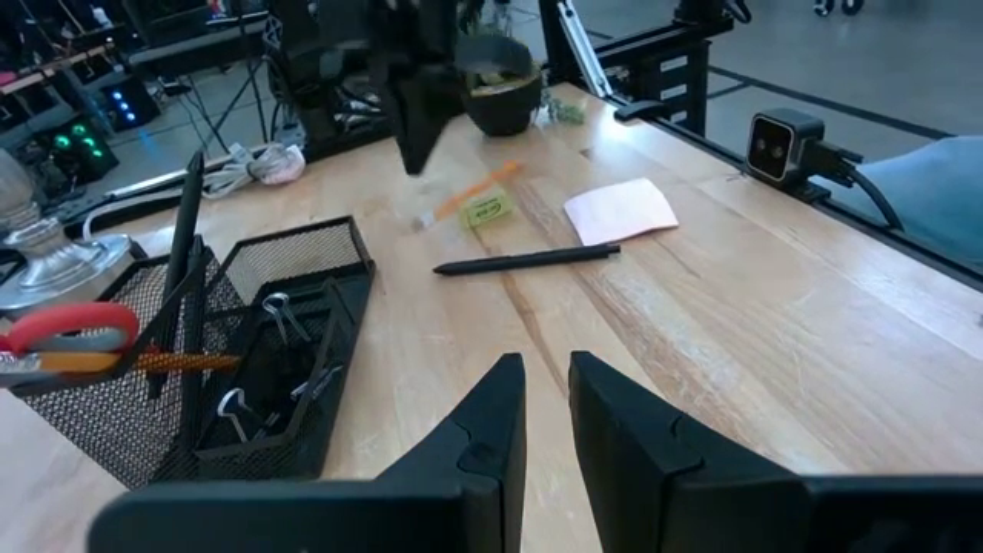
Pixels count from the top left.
What's the forward offset of the black pen at 589,252 from the fingertips along the tool axis in m? Number only.
=> 0.26
does the gripper need to shift right to line up with the black pen at 589,252
=> Yep.
